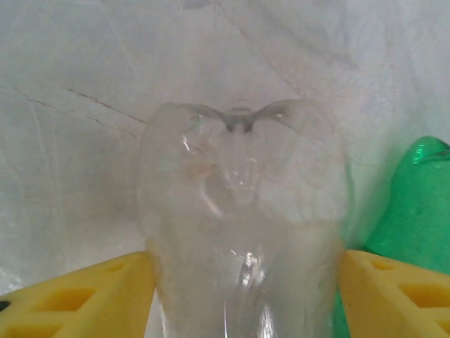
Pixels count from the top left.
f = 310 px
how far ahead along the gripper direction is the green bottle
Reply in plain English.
The green bottle lies ahead of the gripper tips, along the gripper axis, by 3.8 centimetres.
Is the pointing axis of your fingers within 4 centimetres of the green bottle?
No
